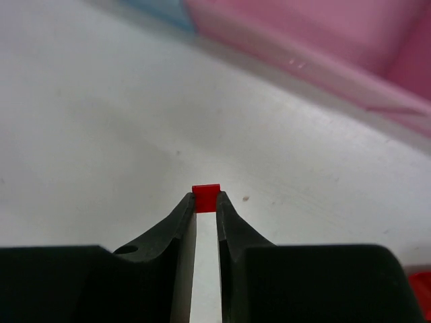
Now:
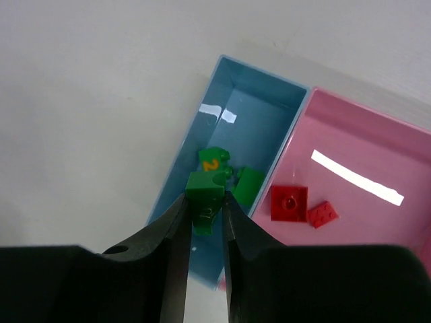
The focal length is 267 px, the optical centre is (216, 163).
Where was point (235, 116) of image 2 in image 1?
out of view
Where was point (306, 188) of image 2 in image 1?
out of view
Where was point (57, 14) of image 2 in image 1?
out of view
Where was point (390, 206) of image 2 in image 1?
out of view
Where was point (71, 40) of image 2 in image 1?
out of view
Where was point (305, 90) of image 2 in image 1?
out of view
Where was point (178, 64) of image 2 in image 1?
out of view
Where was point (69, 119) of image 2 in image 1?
out of view
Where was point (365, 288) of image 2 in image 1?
on the gripper
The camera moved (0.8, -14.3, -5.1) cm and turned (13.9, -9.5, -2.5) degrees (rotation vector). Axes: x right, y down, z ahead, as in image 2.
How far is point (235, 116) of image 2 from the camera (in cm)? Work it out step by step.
In image 1: out of view, so can't triangulate
Estimated depth ≈ 27.0 cm
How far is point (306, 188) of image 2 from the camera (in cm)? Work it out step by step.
In image 1: out of view, so can't triangulate
Estimated depth ≈ 23.2 cm
